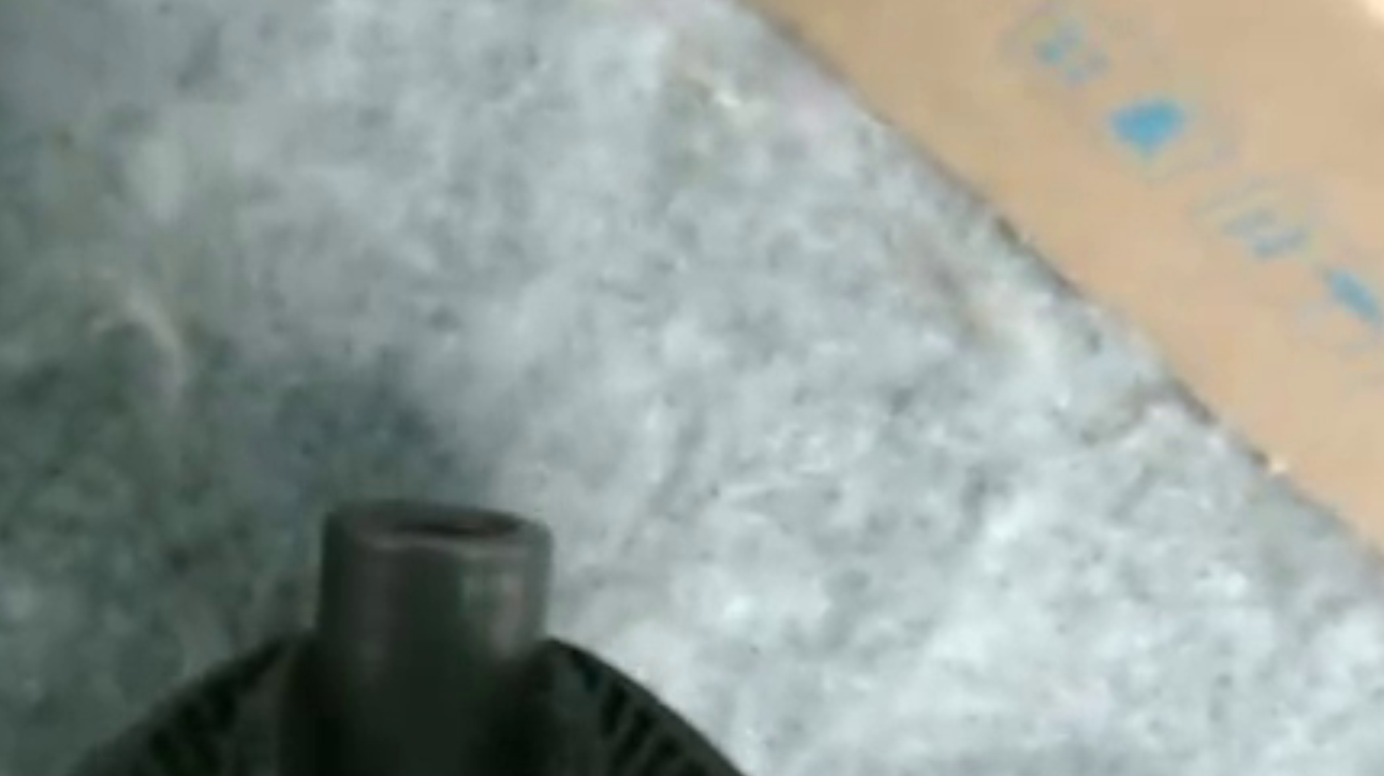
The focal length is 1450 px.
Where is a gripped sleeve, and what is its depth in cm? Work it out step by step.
Location: (423, 732)
Edges: (281, 745), (548, 745)
Size in pixels = 548 − 281 = 267 px
Actual size ≈ 2.0 cm
Distance from the camera = focal length × actual size / size in pixels = 1450 × 2.0 / 267 = 10.9 cm
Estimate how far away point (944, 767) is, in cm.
13.6
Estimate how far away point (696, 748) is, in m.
0.106
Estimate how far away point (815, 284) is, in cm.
14.1
